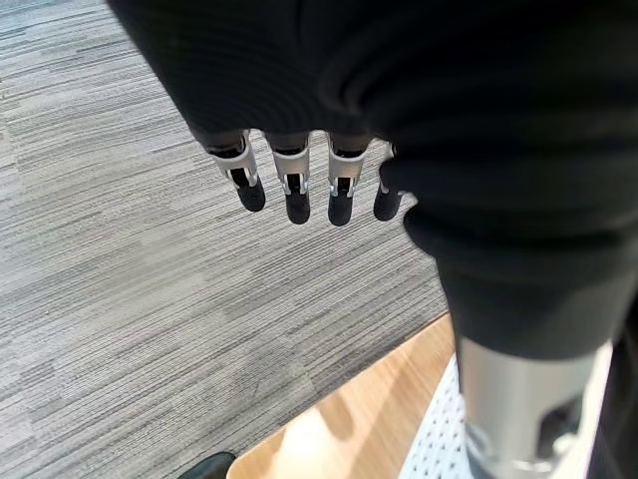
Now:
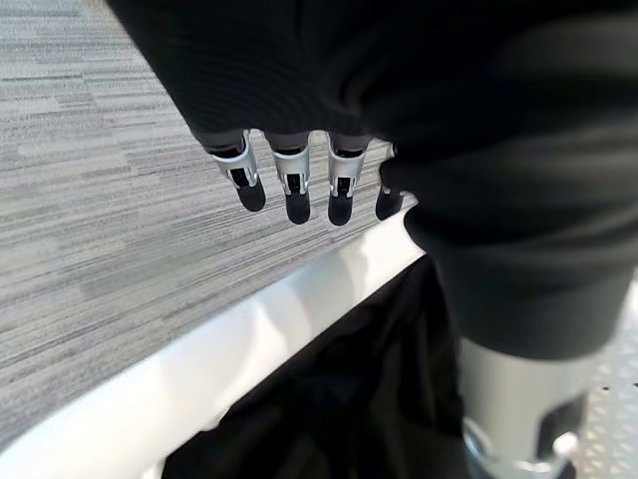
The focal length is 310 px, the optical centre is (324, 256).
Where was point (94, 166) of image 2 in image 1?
[221, 209]
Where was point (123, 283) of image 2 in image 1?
[252, 307]
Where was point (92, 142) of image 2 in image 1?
[218, 190]
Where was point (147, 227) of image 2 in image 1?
[265, 255]
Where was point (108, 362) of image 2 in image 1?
[246, 376]
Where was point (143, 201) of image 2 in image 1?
[260, 233]
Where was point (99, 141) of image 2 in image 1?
[223, 188]
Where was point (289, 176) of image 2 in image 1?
on the gripper
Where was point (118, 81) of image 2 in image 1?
hidden
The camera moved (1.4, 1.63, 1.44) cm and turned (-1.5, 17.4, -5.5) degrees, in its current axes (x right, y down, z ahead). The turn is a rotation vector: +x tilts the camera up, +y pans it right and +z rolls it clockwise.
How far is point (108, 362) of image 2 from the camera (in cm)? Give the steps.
In image 1: (246, 376)
Lens distortion: small
Without the rotation = (246, 376) rotated by (1.5, -17.4, 5.5) degrees = (122, 369)
Shift in x = 122 − 108 = 14 px
Pixels from centre = 122 − 324 = -202 px
Depth = (focal length × move right − pixels from centre × move ahead) ÷ shift = (310 × 1.4 − (-202) × 1.44) ÷ 14 = (434 − (-290.88)) ÷ 14 = 724.88 ÷ 14 = 51.8 cm
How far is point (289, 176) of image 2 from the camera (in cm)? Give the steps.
In image 1: it moves with the camera, so can't triangulate
Depth by eye ≈ 15.7 cm
